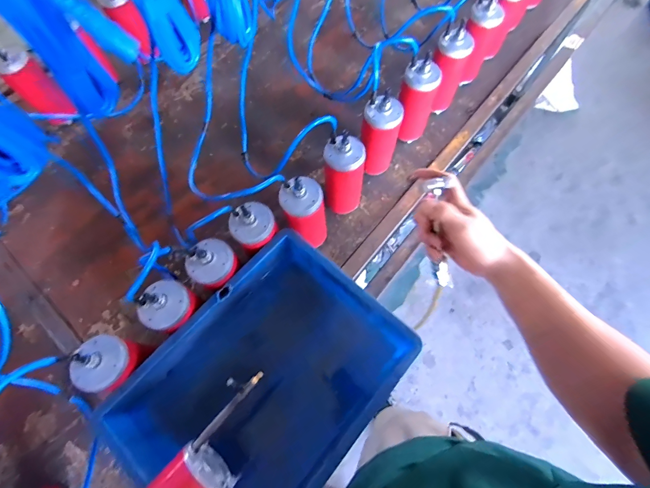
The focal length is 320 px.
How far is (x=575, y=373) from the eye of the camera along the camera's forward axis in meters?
0.358

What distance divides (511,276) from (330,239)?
1.223ft

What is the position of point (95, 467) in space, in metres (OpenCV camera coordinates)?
(-0.393, 0.382, 0.551)

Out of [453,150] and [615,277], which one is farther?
[615,277]

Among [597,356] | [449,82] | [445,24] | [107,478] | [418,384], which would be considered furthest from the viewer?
[418,384]

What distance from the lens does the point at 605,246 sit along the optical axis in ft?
4.745

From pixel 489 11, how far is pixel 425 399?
4.008 feet

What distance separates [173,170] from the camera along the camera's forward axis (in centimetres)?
78.0

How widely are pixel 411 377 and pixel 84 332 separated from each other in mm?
1089

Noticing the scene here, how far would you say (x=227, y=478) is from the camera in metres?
0.397

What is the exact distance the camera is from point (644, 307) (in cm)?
134.5

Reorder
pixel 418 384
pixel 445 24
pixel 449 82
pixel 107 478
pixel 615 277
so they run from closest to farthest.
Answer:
pixel 107 478
pixel 445 24
pixel 449 82
pixel 418 384
pixel 615 277

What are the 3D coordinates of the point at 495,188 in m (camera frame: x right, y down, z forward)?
(0.835, -0.270, 1.577)

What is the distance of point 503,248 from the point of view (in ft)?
1.330

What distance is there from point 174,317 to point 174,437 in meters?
0.205

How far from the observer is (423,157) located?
0.786 metres

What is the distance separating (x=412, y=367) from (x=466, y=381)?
233 mm

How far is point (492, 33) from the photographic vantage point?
0.799 metres

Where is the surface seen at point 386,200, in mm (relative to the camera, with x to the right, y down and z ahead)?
(144, -100, 751)

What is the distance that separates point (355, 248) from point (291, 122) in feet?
1.285

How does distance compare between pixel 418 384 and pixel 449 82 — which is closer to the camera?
pixel 449 82

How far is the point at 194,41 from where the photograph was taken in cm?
44.4

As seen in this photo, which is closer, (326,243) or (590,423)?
(590,423)
